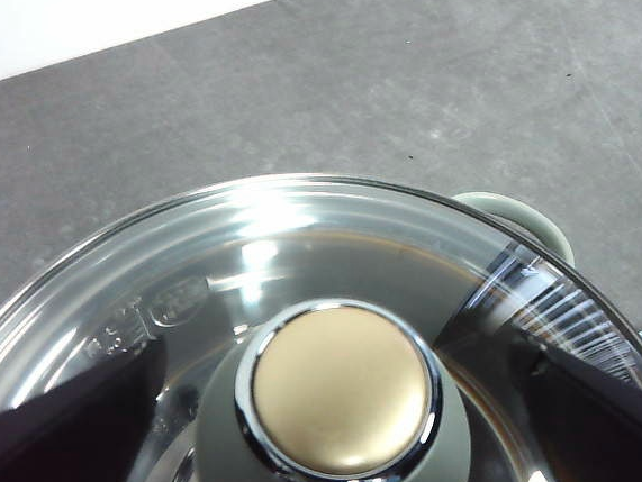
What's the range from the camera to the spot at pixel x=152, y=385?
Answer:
0.121 m
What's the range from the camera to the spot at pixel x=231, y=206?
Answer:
0.217 m
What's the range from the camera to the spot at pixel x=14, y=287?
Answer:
0.351 m
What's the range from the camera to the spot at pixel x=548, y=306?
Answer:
0.205 m
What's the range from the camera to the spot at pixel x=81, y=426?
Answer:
0.095 m
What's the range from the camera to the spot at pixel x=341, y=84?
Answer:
0.499 m
